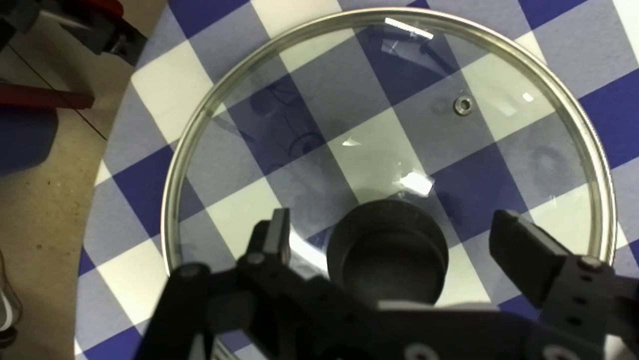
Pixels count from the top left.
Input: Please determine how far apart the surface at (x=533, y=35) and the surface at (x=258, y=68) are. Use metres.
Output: 0.143m
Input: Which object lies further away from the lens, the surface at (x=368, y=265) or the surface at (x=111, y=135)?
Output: The surface at (x=111, y=135)
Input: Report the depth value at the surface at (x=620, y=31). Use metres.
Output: 0.185m
